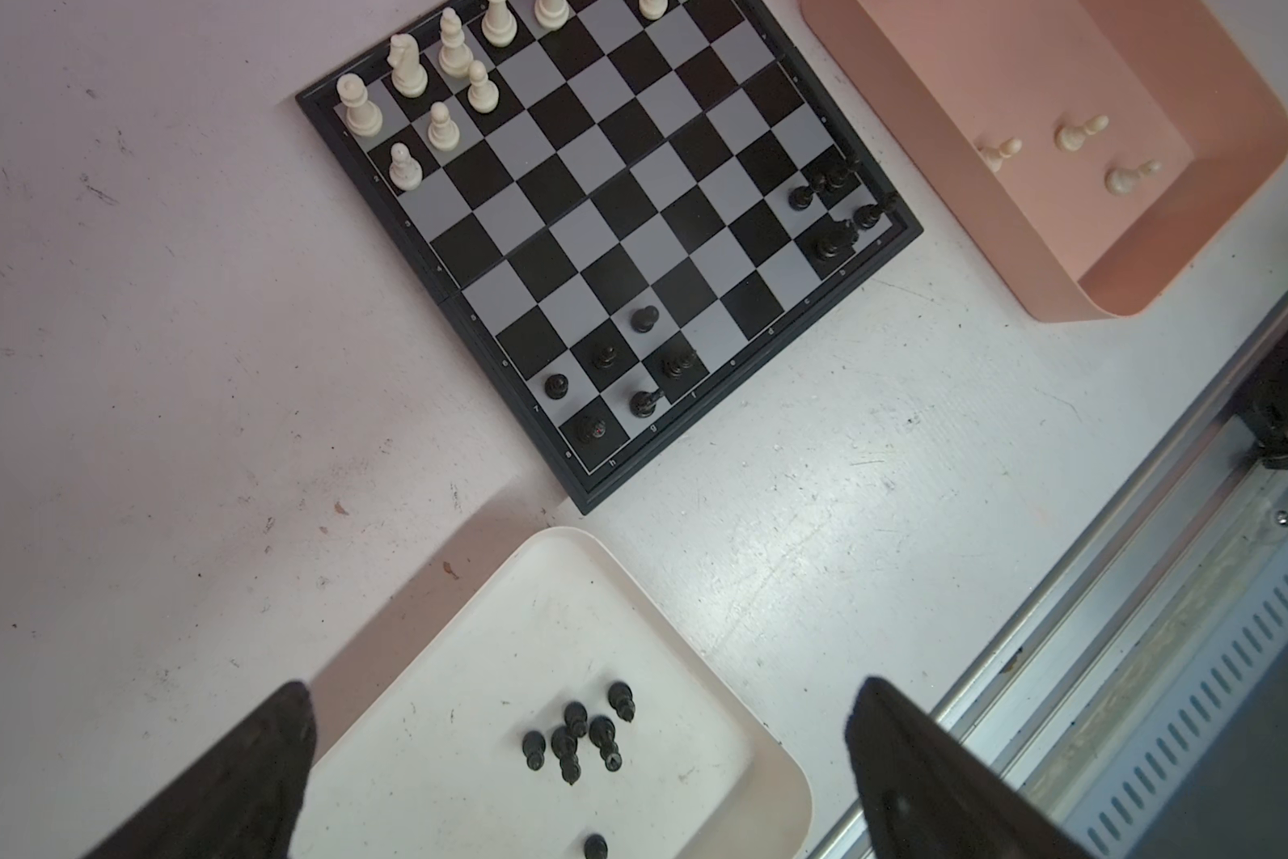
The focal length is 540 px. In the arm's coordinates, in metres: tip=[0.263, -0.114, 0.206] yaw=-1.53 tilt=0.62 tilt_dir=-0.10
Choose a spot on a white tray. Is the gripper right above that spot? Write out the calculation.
White tray: pixel (430, 813)
Where the gripper would land: (535, 569)
Offset right in the image ≈ -0.052 m
Offset up in the image ≈ -0.110 m
Image right, in the arm's axes = (cos(yaw), sin(yaw)) = (cos(-1.53), sin(-1.53)) = (0.041, -0.999)
Image up, in the arm's axes = (-sin(yaw), cos(yaw)) = (0.999, 0.041)
Move = offset right * image right + offset up * image up = -0.052 * (0.041, -0.999) + (-0.110) * (0.999, 0.041) = (-0.112, 0.047) m
New position = tip + move = (0.263, -0.114) + (-0.112, 0.047) = (0.151, -0.067) m
Length of the move = sqrt((-0.112)^2 + 0.047^2) = 0.121 m
Lined up (within 0.02 m)? 0.121 >= 0.02, so no
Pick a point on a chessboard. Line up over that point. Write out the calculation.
Chessboard: pixel (608, 200)
Where the gripper would land: (535, 569)
Offset right in the image ≈ 0.037 m
Offset up in the image ≈ 0.183 m
Image right, in the arm's axes = (cos(yaw), sin(yaw)) = (cos(-1.53), sin(-1.53)) = (0.041, -0.999)
Image up, in the arm's axes = (-sin(yaw), cos(yaw)) = (0.999, 0.041)
Move = offset right * image right + offset up * image up = 0.037 * (0.041, -0.999) + 0.183 * (0.999, 0.041) = (0.184, -0.029) m
New position = tip + move = (0.263, -0.114) + (0.184, -0.029) = (0.447, -0.143) m
Length of the move = sqrt(0.184^2 + (-0.029)^2) = 0.186 m
Lined up before moving (within 0.02 m)? 0.186 >= 0.02, so no
